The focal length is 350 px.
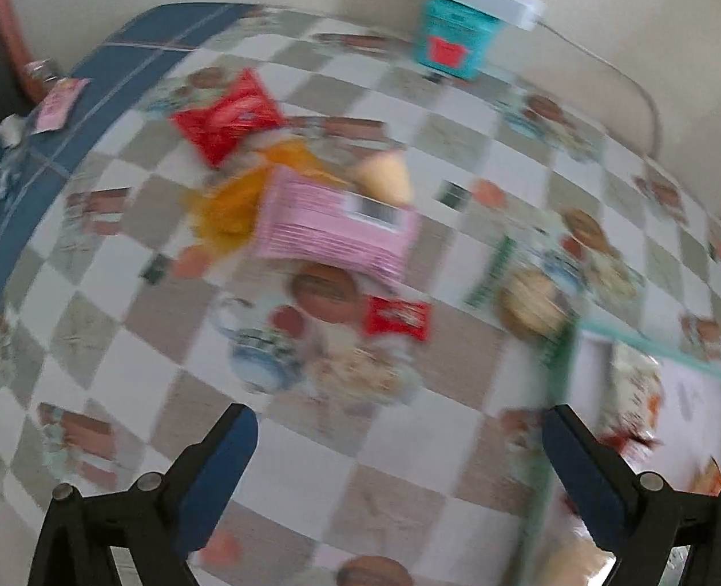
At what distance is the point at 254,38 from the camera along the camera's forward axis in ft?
1.134

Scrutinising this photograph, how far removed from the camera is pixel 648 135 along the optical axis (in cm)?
31.2

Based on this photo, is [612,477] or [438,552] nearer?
[612,477]

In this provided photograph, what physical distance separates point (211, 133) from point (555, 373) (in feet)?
1.068

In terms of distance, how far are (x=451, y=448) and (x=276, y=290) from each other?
6.17 inches

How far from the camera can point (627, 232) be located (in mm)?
279

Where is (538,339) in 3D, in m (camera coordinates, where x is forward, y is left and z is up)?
(0.234, -0.130, -0.034)

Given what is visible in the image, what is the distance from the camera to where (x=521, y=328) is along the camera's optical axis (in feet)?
0.726

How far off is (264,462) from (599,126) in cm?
49.8

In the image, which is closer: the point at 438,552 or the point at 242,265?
the point at 438,552

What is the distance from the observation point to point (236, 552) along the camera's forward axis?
0.558 feet

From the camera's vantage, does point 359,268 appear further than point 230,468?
Yes

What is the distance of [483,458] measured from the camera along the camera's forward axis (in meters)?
0.204

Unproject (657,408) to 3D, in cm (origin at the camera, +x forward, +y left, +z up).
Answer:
(19.5, -23.6, -9.1)

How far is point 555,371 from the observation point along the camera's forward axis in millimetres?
222

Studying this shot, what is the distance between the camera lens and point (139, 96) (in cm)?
30.4

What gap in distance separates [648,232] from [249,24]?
1.844 feet

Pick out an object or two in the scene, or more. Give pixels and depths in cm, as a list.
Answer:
- small red candy wrapper (396, 316): 22.4 cm
- orange wrapper (230, 202): 21.2 cm
- pink barcode-labelled packet (331, 228): 20.4 cm
- red snack packet (225, 119): 24.4 cm
